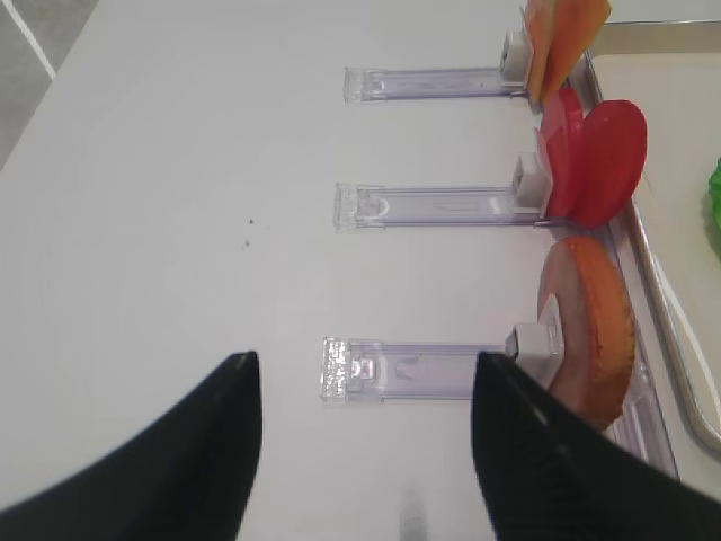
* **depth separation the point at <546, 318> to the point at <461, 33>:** 212 millimetres.
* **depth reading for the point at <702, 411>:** 294 millimetres.
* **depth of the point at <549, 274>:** 296 millimetres.
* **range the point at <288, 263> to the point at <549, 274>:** 171 millimetres.
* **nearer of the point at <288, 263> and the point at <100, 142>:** The point at <288, 263>.
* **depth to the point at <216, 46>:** 532 millimetres.
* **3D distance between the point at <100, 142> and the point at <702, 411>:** 466 millimetres.
